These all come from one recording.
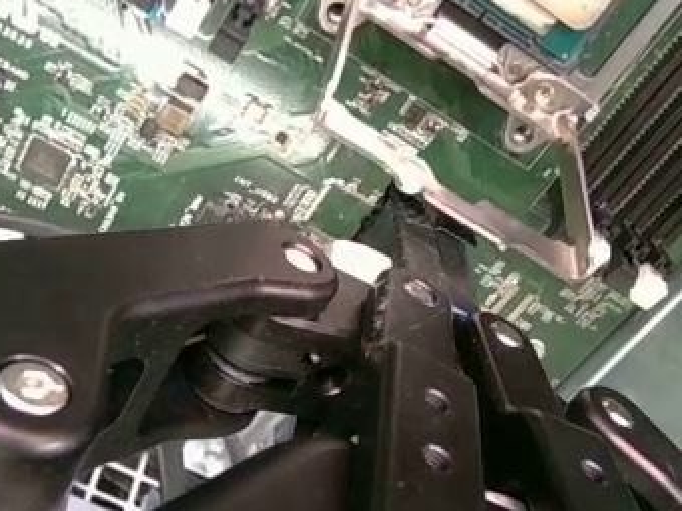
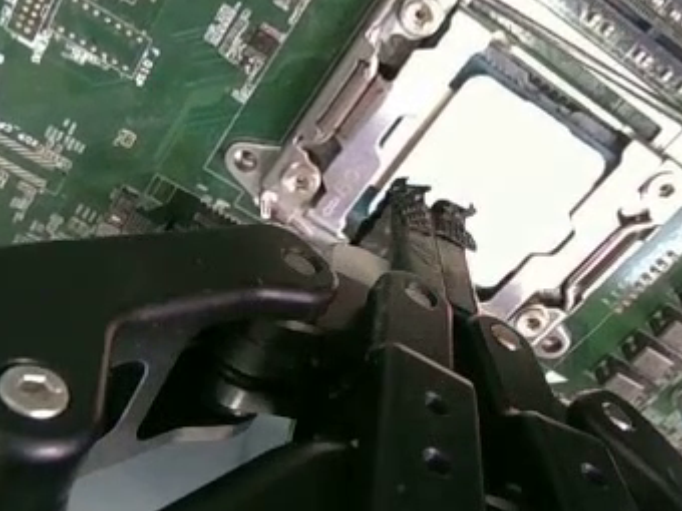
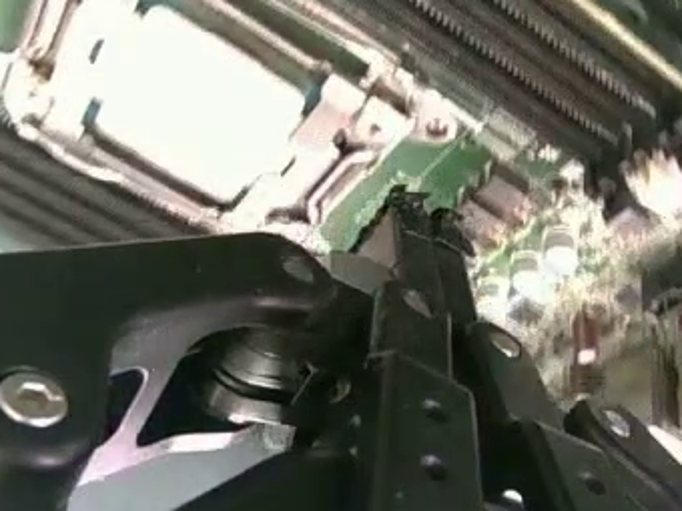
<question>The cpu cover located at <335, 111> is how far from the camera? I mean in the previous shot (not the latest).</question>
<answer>Approx. 17.3 cm</answer>
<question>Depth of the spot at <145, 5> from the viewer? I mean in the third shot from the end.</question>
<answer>Approx. 17.4 cm</answer>
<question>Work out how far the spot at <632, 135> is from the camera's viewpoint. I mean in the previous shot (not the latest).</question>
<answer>Approx. 17.5 cm</answer>
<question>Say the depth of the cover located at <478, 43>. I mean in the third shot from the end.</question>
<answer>Approx. 18.8 cm</answer>
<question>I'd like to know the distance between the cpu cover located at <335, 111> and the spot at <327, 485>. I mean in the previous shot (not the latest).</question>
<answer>Approx. 10.7 cm</answer>
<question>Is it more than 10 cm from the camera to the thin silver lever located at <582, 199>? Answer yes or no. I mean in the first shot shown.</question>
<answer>Yes</answer>
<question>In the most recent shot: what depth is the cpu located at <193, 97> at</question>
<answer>Approx. 18.0 cm</answer>
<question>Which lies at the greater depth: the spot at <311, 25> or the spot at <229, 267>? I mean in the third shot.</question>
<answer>The spot at <311, 25></answer>
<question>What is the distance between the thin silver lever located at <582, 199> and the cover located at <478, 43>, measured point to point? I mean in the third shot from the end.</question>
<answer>Approx. 4.7 cm</answer>
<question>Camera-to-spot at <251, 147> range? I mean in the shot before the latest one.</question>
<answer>Approx. 18.4 cm</answer>
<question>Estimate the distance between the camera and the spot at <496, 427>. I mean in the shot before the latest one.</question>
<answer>Approx. 10.4 cm</answer>
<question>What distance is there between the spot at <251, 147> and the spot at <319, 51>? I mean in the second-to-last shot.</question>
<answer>Approx. 2.7 cm</answer>
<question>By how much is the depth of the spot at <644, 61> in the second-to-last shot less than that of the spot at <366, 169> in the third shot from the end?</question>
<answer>4.2 cm</answer>
